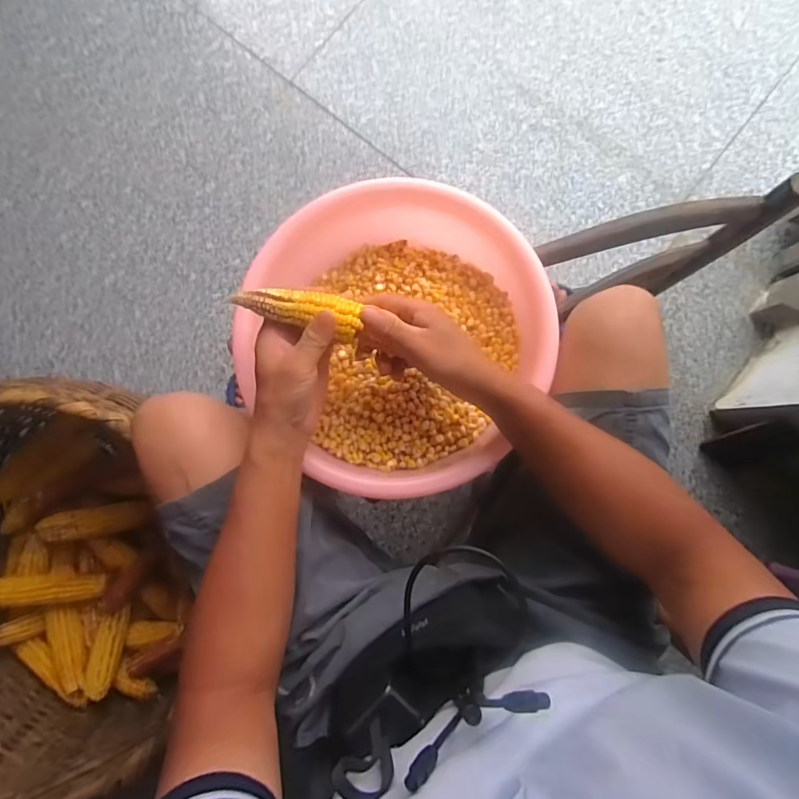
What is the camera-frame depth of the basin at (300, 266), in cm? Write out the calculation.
Edges: (230, 333), (560, 333)
True size parallel to the image plane ≈ 35.6 cm
Apparent size = 560 − 230 = 330 px
Focal length ≈ 490 px
Distance = focal length × true size / apparent size = 490 × 35.6 / 330 = 52.9 cm
